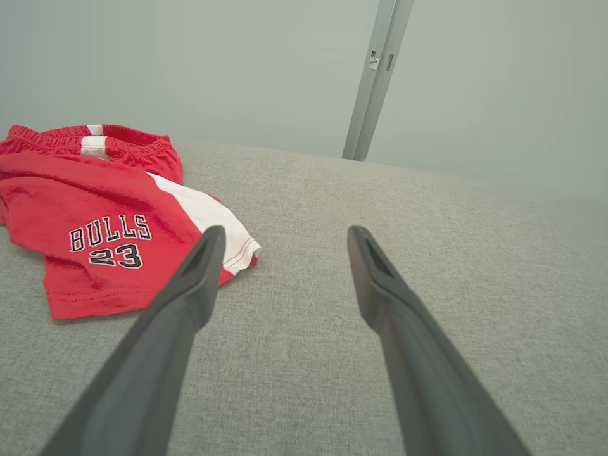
The estimated depth of the shorts at (87, 209) from the camera is 9.6 inches.
The estimated depth of the spot at pixel (19, 349) from the camera is 6.7 inches.
The estimated depth of the spot at pixel (133, 58) from the camera is 26.0 inches.
The estimated depth of the spot at pixel (292, 322) from the camera is 8.6 inches.
The estimated depth of the spot at pixel (439, 76) from the camera is 28.8 inches.
The estimated depth of the spot at pixel (361, 19) from the camera is 25.5 inches.
The spot at pixel (82, 339) lies at roughly 7.2 inches from the camera.
The estimated depth of the spot at pixel (290, 232) from the camera is 11.5 inches.
